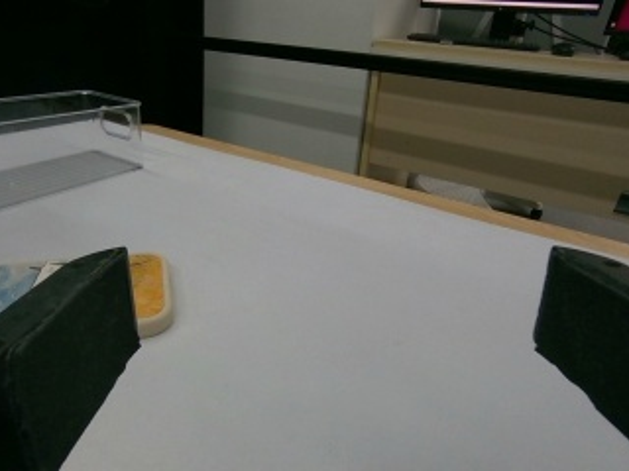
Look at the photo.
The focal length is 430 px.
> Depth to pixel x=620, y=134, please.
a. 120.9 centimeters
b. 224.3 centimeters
a. 120.9 centimeters
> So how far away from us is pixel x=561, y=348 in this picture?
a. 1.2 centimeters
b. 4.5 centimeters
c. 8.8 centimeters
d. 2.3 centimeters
c. 8.8 centimeters
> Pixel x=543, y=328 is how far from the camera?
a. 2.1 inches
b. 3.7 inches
b. 3.7 inches
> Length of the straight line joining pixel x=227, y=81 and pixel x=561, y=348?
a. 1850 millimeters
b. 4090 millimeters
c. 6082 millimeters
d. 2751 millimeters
a. 1850 millimeters
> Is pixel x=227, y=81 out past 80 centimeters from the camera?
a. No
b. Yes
b. Yes
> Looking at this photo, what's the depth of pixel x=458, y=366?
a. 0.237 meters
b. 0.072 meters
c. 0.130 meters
a. 0.237 meters
